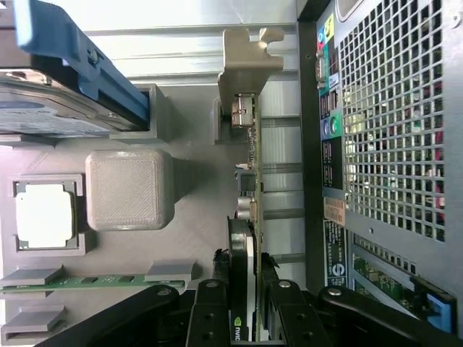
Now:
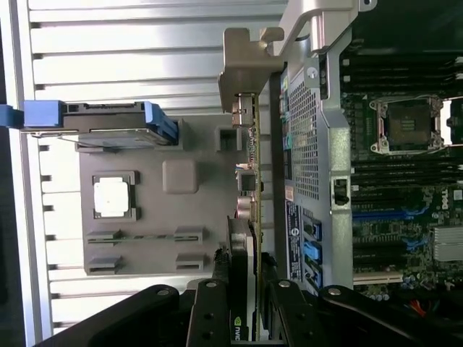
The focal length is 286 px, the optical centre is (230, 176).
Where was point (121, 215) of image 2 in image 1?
[62, 244]
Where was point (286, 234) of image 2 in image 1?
[325, 273]
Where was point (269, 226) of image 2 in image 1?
[297, 258]
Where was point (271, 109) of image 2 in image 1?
[302, 76]
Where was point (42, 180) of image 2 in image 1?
out of view
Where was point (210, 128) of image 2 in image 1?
[205, 107]
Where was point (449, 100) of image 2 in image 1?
out of view
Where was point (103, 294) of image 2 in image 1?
out of view
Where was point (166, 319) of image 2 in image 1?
on the gripper
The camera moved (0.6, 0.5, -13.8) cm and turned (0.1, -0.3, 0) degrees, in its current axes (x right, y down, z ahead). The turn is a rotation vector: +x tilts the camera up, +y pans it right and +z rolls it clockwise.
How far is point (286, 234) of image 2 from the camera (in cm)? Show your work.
In image 1: (325, 273)
Lens distortion: small
Corrected for the turn = (325, 273) rotated by (-0.1, 0.3, 0) degrees = (327, 274)
Disparity in x = 327 - 286 = 41 px
Pixels from centre = 327 - 230 = 97 px
Depth = (focal length · move right - pixels from centre · move ahead) / disparity = (286 · 0.6 - 97 · (-13.8)) / 41 = (171.6 - (-1338.6)) / 41 = 1510.2 / 41 = 36.8 cm
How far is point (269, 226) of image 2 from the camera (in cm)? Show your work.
In image 1: (297, 258)
Lens distortion: small
Corrected for the turn = (297, 258) rotated by (-0.1, 0.3, 0) degrees = (299, 259)
Disparity in y = 259 - 226 = 33 px
Pixels from centre = 259 - 176 = 83 px
Depth = (focal length · move down - pixels from centre · move ahead) / disparity = (286 · 0.5 - 83 · (-13.8)) / 33 = (143 - (-1145.4)) / 33 = 1288.4 / 33 = 39.0 cm
